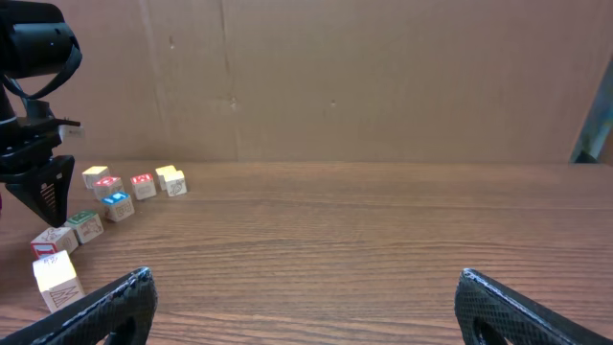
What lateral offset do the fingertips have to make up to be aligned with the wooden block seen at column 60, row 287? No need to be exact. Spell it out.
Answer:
Left by twenty-four centimetres.
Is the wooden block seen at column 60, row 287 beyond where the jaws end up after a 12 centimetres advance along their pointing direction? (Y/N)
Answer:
Y.
